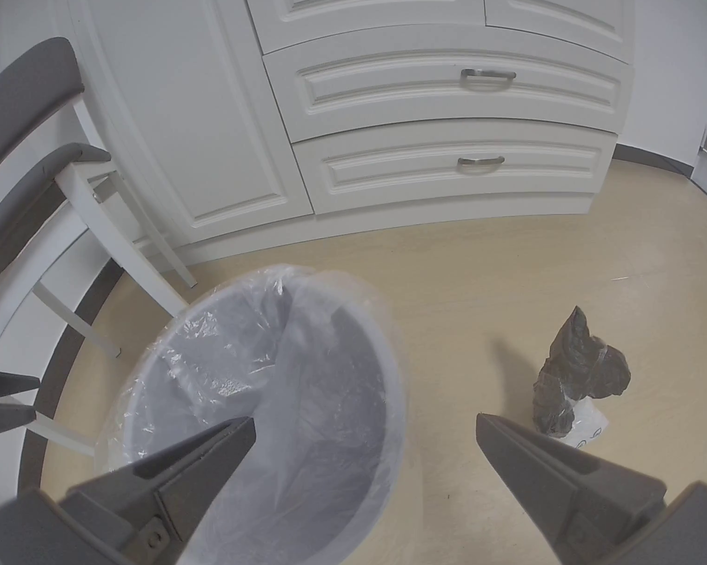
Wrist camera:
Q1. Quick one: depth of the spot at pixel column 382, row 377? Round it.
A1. 13 cm.

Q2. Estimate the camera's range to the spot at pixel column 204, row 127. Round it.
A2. 42 cm.

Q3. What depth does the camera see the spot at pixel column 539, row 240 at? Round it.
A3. 51 cm.

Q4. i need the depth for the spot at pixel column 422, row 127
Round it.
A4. 43 cm.

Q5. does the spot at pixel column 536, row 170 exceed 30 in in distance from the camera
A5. No.

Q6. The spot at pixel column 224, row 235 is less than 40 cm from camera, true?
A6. No.

